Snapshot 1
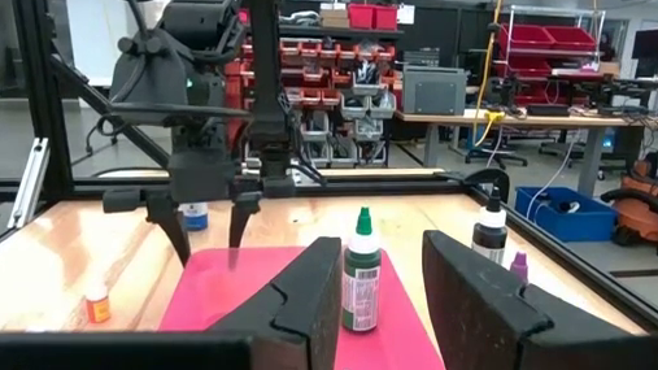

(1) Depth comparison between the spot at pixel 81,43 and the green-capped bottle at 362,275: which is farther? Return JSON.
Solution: {"answer": "spot at pixel 81,43"}
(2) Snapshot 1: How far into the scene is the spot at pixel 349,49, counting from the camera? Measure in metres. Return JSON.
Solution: {"answer_m": 2.26}
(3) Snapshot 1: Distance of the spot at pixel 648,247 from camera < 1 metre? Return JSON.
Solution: {"answer": false}
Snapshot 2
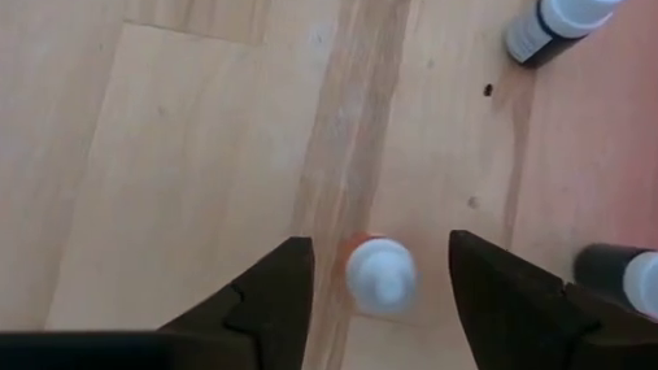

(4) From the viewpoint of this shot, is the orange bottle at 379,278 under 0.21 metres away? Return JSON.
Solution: {"answer": true}
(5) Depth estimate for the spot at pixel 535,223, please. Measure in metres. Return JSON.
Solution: {"answer_m": 0.13}
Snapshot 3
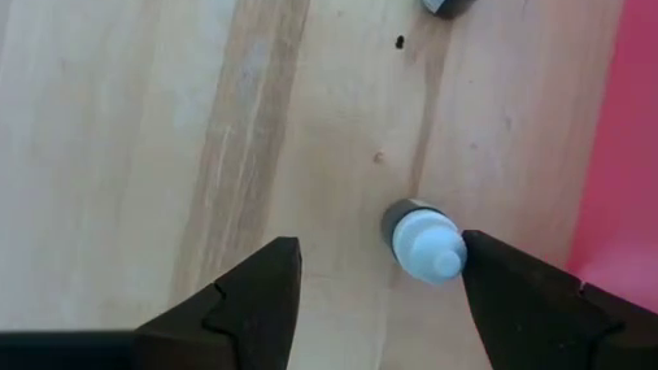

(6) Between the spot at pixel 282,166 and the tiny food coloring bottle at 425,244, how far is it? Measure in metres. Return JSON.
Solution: {"answer_m": 0.05}
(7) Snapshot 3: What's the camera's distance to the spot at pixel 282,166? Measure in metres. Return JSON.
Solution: {"answer_m": 0.14}
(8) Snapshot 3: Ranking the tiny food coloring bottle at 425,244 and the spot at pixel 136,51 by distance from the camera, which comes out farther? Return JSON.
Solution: {"answer": "spot at pixel 136,51"}
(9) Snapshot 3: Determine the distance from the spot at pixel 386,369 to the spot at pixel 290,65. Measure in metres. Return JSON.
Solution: {"answer_m": 0.11}
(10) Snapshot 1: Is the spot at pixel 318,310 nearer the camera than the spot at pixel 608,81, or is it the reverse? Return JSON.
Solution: {"answer": "spot at pixel 318,310"}
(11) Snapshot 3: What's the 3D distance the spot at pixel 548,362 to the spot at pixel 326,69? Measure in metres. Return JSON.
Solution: {"answer_m": 0.10}
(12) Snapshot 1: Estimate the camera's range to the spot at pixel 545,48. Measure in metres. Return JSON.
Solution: {"answer_m": 3.41}
